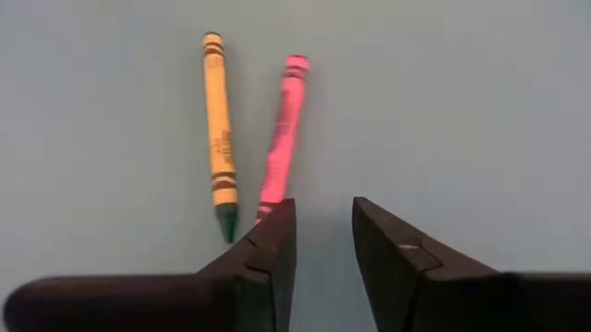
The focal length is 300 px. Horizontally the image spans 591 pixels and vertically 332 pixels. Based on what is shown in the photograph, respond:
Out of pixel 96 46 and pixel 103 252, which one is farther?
pixel 96 46

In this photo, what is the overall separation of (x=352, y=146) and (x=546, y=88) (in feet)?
0.340

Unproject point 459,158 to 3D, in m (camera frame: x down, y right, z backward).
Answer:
(-0.003, 0.071, -0.127)

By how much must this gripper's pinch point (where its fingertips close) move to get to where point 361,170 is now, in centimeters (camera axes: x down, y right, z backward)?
(-1.6, 1.7, -1.3)

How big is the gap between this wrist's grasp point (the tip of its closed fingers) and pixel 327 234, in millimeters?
8

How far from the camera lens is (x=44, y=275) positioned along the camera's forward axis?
0.331 ft

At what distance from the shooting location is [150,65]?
134mm

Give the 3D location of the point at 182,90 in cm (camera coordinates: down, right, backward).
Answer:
(-3.2, -4.9, -13.0)

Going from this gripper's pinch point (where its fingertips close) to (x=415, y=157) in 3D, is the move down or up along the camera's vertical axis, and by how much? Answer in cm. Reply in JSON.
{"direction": "up", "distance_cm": 2.2}

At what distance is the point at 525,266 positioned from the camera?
11.2 cm

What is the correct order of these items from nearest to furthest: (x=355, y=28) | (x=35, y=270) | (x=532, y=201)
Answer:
(x=35, y=270)
(x=532, y=201)
(x=355, y=28)

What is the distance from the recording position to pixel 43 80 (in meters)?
0.128

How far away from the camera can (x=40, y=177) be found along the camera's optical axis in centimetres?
11.3

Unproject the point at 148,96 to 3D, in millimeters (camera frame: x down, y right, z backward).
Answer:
(-29, -63, -128)

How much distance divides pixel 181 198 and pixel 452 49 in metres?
0.145

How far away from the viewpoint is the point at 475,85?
0.142 meters

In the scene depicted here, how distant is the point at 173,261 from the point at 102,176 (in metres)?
0.044

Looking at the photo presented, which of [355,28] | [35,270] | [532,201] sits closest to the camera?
[35,270]

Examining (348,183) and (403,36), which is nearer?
(348,183)

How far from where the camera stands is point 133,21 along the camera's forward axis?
14.2 centimetres

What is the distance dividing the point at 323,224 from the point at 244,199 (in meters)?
0.032

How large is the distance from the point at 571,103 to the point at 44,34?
0.249 metres

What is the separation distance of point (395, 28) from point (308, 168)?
9.0cm

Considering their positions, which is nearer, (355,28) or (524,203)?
(524,203)

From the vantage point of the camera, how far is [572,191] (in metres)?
0.124

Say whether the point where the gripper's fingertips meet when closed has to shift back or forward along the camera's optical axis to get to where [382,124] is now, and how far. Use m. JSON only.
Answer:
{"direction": "forward", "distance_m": 0.021}

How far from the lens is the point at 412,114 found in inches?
5.25
